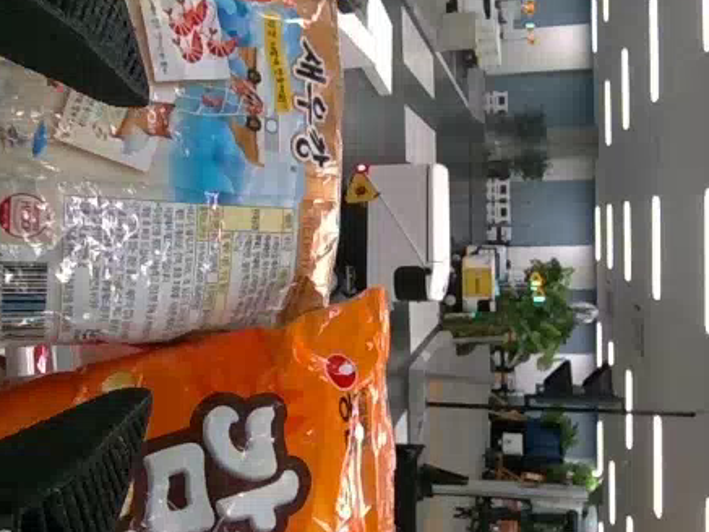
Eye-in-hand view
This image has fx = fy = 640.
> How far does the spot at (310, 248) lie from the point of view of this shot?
It's 29.6 centimetres away.
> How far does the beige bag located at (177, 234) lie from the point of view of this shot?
It's 25.7 centimetres away.
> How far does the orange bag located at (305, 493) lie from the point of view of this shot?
It's 26.7 centimetres away.
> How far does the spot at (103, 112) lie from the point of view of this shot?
It's 23.5 centimetres away.
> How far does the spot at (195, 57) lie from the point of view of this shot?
It's 25.1 centimetres away.
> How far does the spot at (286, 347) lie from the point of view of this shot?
It's 28.7 centimetres away.
